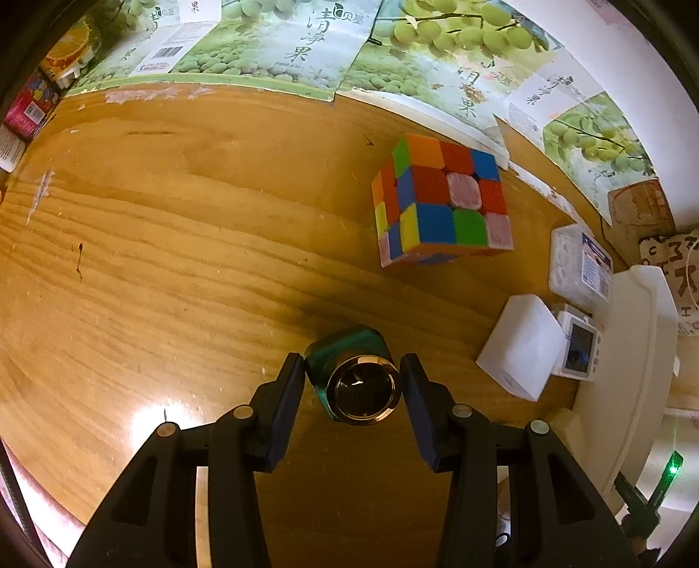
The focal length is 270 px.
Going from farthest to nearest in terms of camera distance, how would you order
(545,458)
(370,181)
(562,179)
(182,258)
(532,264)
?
1. (562,179)
2. (532,264)
3. (370,181)
4. (182,258)
5. (545,458)

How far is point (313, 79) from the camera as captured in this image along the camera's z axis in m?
0.152

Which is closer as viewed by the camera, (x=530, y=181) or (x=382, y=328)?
(x=382, y=328)

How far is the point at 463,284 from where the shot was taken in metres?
0.164

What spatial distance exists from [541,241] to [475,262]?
8.4 cm

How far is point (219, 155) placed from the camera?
0.452 feet

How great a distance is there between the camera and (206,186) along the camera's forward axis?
13.6 cm

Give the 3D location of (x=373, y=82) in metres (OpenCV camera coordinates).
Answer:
(0.018, -0.162, 0.161)

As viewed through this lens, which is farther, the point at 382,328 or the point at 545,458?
the point at 382,328

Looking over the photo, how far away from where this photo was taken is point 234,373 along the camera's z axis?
134 mm

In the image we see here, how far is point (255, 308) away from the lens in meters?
0.139

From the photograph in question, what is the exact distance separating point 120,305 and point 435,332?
0.650 feet

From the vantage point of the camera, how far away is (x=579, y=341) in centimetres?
15.8

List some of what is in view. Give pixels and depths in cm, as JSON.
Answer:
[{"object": "wooden table", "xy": [182, 245], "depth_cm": 13.2}, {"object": "colourful puzzle cube", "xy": [442, 201], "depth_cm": 10.5}, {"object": "small green bottle", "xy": [355, 377], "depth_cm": 9.5}]

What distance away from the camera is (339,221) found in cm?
15.0

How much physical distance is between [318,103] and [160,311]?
0.552ft

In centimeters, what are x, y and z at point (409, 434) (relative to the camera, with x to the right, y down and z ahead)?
(3.8, 9.0, 15.1)
